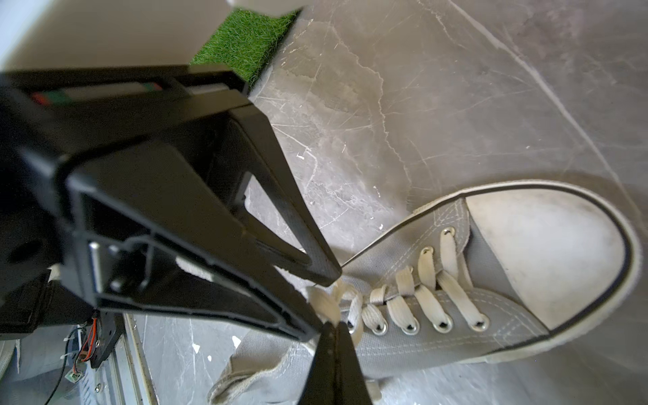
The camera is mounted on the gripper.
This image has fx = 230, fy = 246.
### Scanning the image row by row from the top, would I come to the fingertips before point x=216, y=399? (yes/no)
Yes.

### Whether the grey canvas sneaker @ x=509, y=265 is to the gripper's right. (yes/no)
Yes

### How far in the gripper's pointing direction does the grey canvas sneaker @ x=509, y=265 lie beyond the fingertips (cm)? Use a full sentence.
The fingertips would draw even with the grey canvas sneaker @ x=509, y=265 after a forward move of 2.7 cm.

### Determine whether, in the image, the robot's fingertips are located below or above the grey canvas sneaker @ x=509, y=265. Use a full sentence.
The robot's fingertips appear below the grey canvas sneaker @ x=509, y=265 in the image.

